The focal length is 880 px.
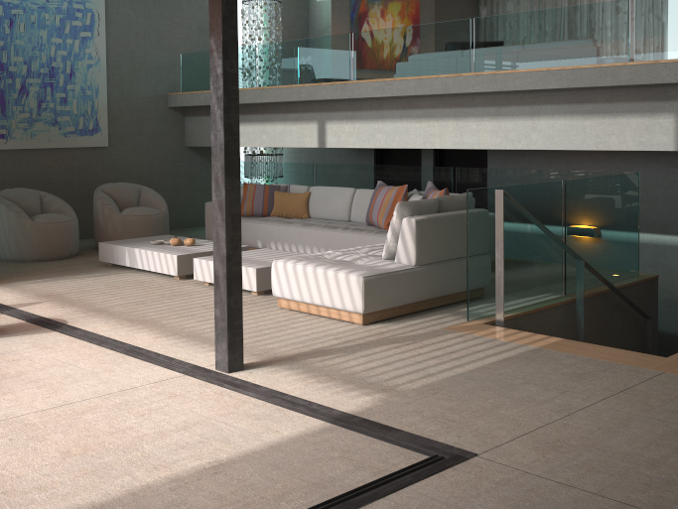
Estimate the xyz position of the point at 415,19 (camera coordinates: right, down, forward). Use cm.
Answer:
(135, -413, 1522)

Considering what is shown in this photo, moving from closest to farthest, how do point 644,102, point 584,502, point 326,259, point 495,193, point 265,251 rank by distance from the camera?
1. point 584,502
2. point 495,193
3. point 326,259
4. point 644,102
5. point 265,251

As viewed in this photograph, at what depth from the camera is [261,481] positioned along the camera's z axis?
3.75m

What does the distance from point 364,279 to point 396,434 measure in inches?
88.2

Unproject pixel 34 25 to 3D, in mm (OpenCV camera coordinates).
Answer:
(-3859, -2893, 10689)

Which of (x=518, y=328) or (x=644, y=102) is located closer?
(x=518, y=328)

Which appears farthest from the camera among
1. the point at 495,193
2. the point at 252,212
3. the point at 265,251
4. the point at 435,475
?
the point at 252,212

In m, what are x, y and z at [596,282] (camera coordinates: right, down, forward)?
(2.26, 0.23, 7.98)

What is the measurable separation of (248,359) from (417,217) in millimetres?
1938

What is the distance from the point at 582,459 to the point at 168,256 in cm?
528

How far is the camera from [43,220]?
31.6 ft

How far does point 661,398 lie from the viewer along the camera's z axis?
190 inches

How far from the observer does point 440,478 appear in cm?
374

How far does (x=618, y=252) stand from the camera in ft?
27.1

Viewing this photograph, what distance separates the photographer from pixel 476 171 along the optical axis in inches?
384

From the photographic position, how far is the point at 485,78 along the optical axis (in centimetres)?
858

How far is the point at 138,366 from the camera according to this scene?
5477mm

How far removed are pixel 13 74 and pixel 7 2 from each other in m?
0.90

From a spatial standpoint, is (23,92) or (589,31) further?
(23,92)

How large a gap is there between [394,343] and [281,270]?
1368 millimetres

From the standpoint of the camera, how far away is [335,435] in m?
4.30

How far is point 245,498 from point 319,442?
691mm
